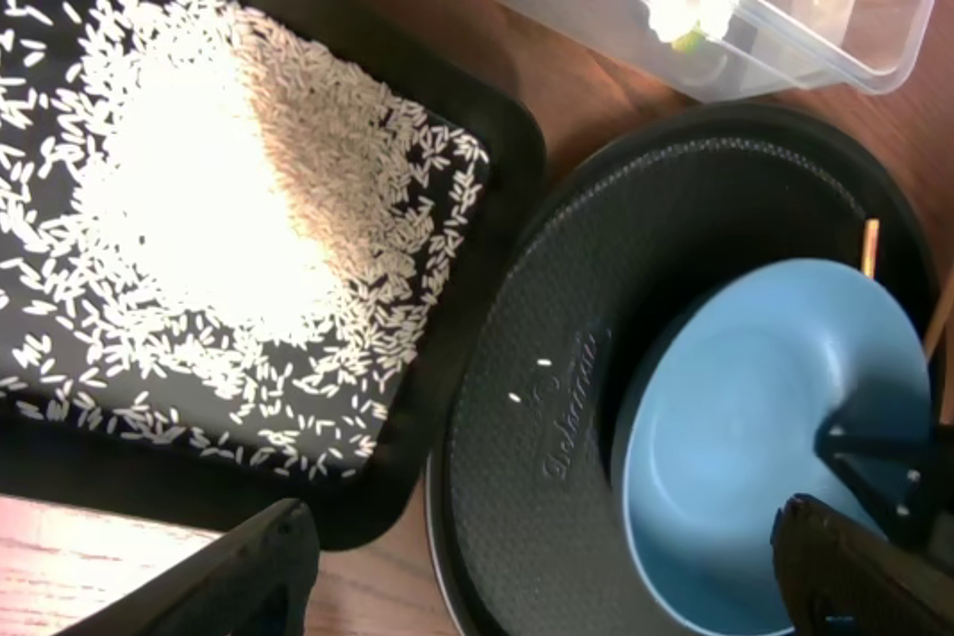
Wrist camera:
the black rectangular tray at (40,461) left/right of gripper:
left
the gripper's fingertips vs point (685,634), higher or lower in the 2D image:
higher
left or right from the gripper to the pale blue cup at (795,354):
right
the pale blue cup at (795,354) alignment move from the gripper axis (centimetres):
right 15.1, down 9.8
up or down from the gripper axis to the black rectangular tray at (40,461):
down
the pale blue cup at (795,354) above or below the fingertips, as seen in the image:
above
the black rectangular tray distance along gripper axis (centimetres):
8.7
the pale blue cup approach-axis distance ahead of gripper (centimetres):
23.4
